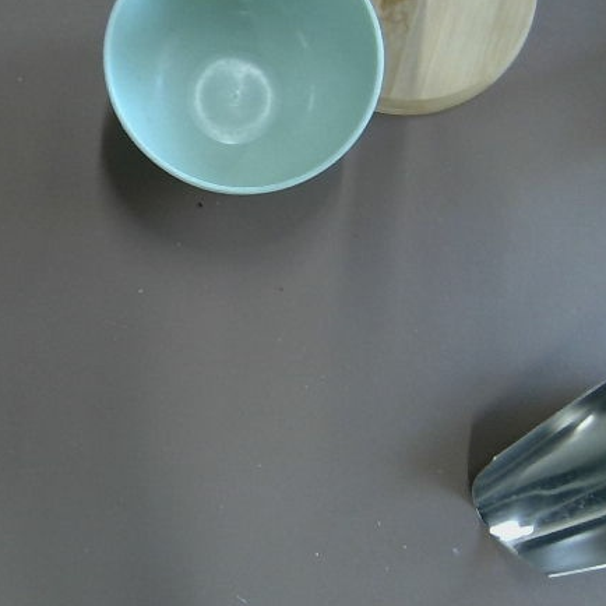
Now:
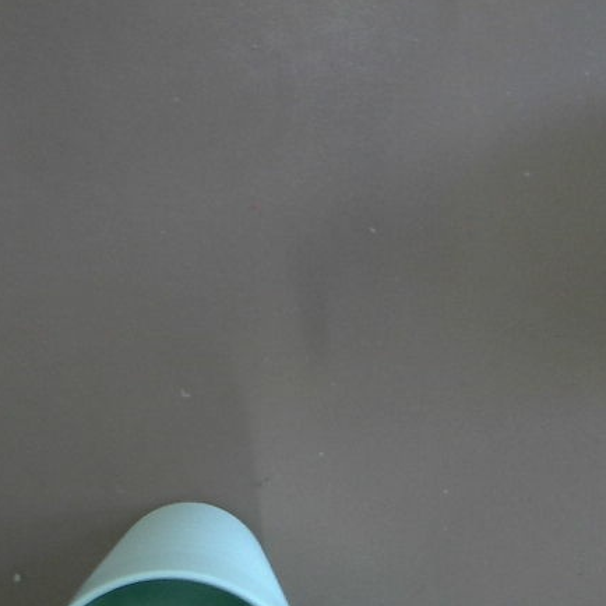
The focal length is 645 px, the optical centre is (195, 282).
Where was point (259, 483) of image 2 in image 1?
out of view
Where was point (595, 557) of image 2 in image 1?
[30, 331]
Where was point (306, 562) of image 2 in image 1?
out of view
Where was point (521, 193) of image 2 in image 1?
[12, 89]
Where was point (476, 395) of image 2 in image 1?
out of view
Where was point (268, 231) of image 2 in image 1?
out of view
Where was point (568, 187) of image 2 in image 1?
[42, 89]
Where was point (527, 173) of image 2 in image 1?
[17, 77]
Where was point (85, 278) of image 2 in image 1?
out of view
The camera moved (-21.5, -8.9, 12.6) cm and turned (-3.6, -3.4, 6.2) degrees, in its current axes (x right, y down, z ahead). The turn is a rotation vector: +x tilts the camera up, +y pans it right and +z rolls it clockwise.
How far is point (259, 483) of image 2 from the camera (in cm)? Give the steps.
Same point in image 1: out of view, so can't triangulate
Depth ≈ 24.2 cm
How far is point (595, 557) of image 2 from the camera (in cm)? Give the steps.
Same point in image 1: (30, 331)
Lens distortion: small
With the camera's turn undone = (30, 331) rotated by (3.6, 3.4, -6.2) degrees = (75, 305)
Parallax in x = 75 - 595 = -520 px
Pixels from centre = 75 - 195 = -120 px
Depth = (focal length · move right - pixels from centre · move ahead) / parallax = (645 · (-21.5) - (-120) · 12.6) / (-520) = (-13867.5 - (-1512)) / (-520) = -12355.5 / (-520) = 23.8 cm
